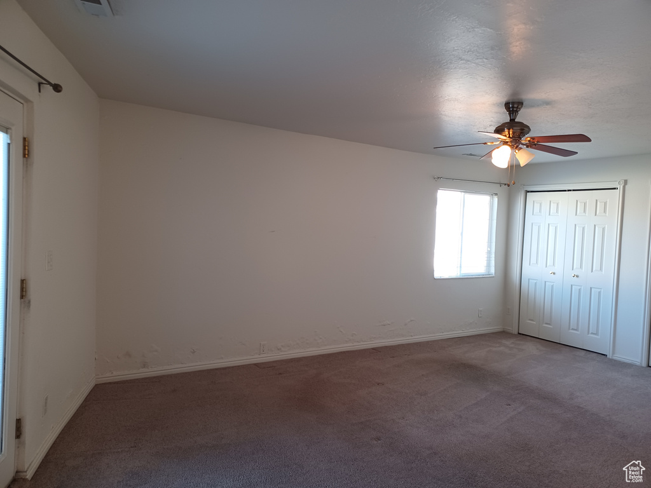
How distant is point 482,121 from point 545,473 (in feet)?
9.10

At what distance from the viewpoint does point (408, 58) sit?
2.34 meters

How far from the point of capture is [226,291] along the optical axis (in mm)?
3986

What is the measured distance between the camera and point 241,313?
4.07m

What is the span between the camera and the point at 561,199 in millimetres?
5422

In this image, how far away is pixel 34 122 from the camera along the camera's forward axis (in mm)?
2146

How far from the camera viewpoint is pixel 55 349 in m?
2.55

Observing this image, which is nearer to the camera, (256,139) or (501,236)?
(256,139)

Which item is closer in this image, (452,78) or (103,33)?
(103,33)

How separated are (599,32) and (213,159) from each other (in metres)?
3.10

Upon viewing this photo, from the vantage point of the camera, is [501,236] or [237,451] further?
[501,236]

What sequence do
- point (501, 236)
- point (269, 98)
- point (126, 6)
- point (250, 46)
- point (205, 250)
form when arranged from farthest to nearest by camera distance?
point (501, 236)
point (205, 250)
point (269, 98)
point (250, 46)
point (126, 6)

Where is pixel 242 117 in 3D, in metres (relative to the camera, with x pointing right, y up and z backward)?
(-0.78, 1.20, -3.77)

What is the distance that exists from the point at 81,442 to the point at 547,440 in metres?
3.16

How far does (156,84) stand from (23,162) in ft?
3.94

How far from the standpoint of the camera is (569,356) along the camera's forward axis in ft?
16.0

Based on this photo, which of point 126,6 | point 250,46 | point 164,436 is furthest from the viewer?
point 164,436

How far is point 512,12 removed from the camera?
1800 millimetres

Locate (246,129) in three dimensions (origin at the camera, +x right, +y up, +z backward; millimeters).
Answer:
(-796, 1148, -4012)

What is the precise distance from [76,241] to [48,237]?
53 cm

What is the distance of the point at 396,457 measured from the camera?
8.38ft

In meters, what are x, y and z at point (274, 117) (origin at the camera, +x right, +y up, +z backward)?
(-0.48, 1.18, -3.73)

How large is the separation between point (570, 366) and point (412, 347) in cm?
174
